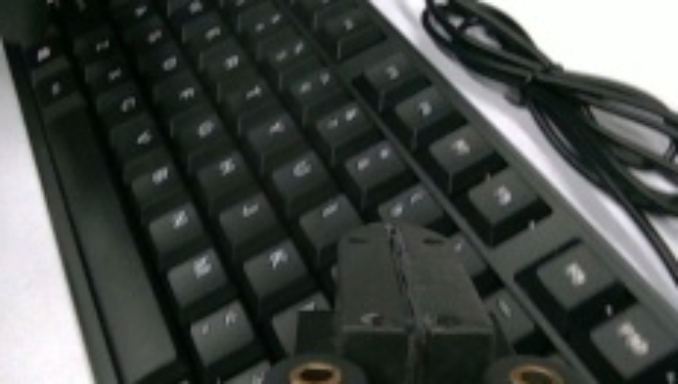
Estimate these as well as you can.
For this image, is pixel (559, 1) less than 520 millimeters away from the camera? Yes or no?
Yes
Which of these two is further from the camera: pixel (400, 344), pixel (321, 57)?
pixel (321, 57)
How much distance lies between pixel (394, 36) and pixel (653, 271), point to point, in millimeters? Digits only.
108
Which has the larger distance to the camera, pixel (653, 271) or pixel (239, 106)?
pixel (239, 106)
